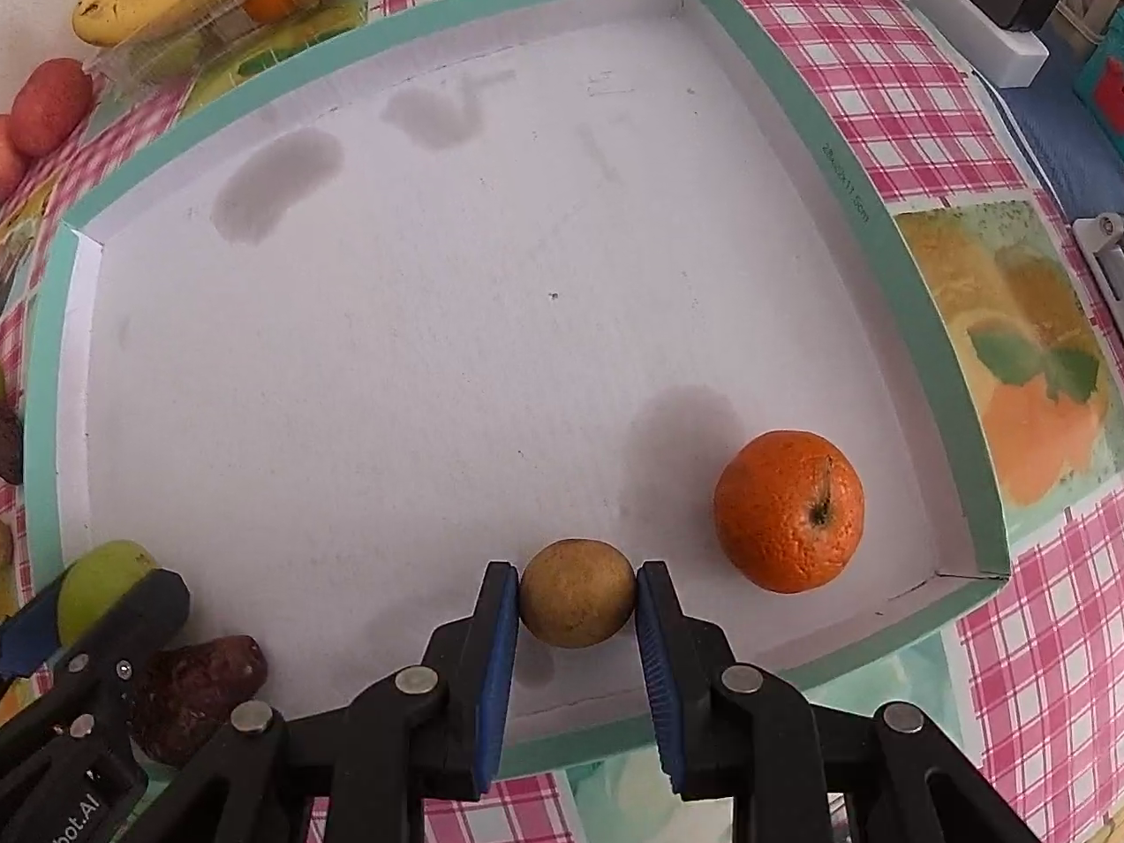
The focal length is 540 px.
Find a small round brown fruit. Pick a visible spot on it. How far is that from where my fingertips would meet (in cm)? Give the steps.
Where the fingertips would meet: pixel (575, 588), depth: about 12.9 cm
Small round brown fruit: pixel (580, 583), depth: about 11.2 cm
Forward = object depth - fingertip depth = 11.2 - 12.9 = -1.7 cm
Right of the fingertips: about 0.1 cm
Down from the fingertips: about -0.6 cm
Total distance = sqrt(forward^2 + right^2 + down^2) = sqrt((-1.7)^2 + 0.1^2 + (-0.6)^2) = 1.8 cm
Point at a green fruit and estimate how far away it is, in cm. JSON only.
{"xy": [114, 572], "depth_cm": 11.3}
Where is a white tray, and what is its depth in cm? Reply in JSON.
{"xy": [467, 288], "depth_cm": 14.9}
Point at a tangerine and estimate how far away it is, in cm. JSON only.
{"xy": [791, 492], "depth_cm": 10.5}
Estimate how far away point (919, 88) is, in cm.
15.7
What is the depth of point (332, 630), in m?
0.134
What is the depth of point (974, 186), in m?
0.149
